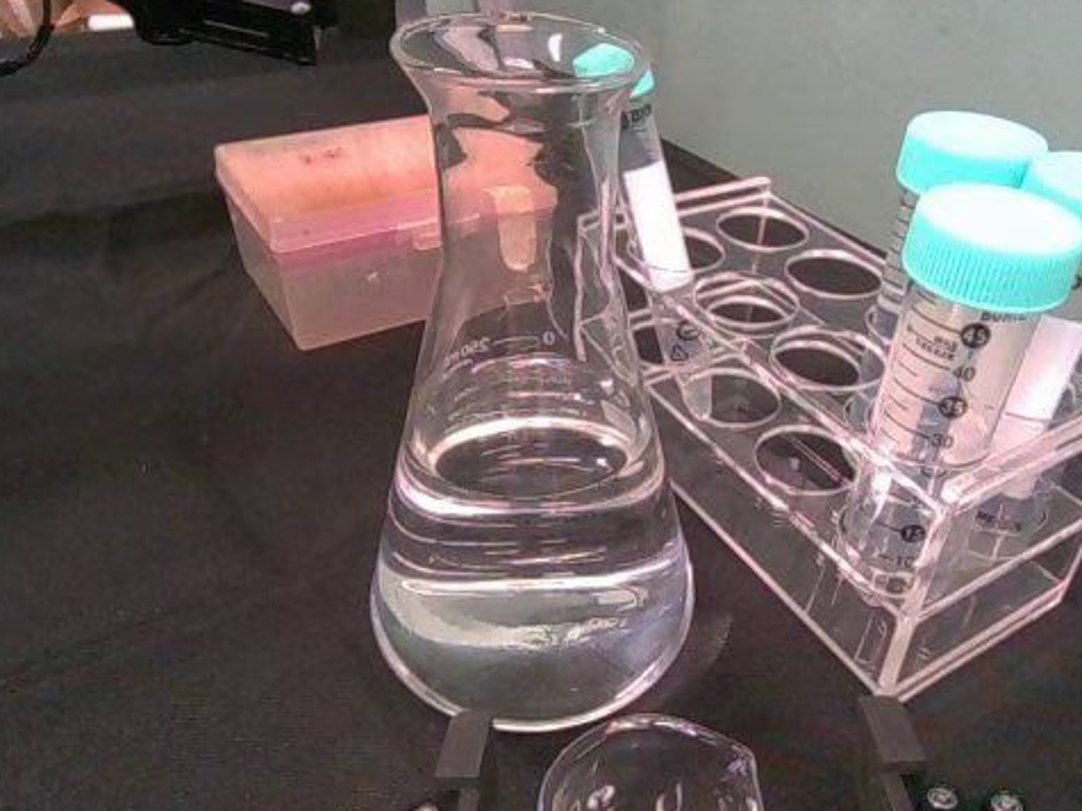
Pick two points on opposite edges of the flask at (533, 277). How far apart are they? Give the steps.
True size ≈ 15.8 cm
Opposite edges: (533, 17), (533, 730)
Size in the image = 730 - 17 = 713 px
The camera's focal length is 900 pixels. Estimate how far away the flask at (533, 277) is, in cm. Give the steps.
Distance from the camera = focal length * true size / size in the image = 900 * 15.8 / 713 = 19.9 cm
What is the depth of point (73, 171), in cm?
45.6
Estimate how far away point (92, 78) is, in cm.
56.7
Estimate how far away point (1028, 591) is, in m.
0.257
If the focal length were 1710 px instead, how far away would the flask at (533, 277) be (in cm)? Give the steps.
Distance from the camera = focal length * true size / size in the image = 1710 * 15.8 / 713 = 37.9 cm
